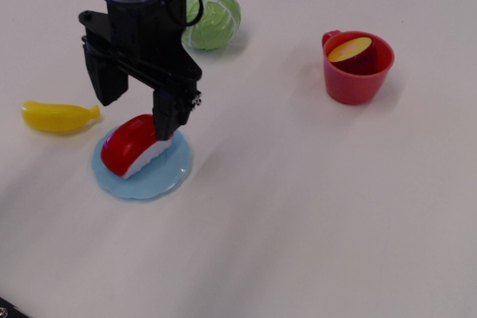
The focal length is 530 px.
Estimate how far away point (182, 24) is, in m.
0.354
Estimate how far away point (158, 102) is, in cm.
34.2
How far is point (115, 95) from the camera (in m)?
0.401
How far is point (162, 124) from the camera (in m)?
0.356
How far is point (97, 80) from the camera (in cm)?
37.7
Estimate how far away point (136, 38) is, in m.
0.323
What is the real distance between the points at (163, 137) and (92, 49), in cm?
7.8
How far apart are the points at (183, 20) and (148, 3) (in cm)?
5.2
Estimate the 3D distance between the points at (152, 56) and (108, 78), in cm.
6.1
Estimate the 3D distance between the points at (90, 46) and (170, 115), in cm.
7.6
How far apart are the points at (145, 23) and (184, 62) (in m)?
0.035
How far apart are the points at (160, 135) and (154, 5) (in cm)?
9.6
